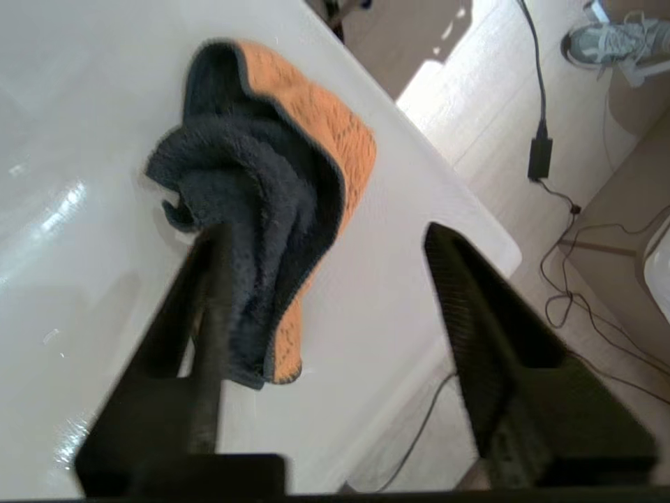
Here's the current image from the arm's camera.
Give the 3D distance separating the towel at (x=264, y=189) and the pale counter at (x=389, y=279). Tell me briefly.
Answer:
Around 108 mm.
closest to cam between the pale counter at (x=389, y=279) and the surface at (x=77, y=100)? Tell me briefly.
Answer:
The surface at (x=77, y=100) is closest.
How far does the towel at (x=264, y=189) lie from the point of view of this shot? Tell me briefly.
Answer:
The camera is 189 mm from the towel at (x=264, y=189).
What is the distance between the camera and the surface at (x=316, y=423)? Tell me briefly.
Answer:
268 mm or so.
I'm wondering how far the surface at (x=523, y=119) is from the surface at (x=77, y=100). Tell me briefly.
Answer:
It's about 1250 mm.
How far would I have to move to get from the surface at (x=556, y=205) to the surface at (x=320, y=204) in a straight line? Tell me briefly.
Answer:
About 1285 mm apart.
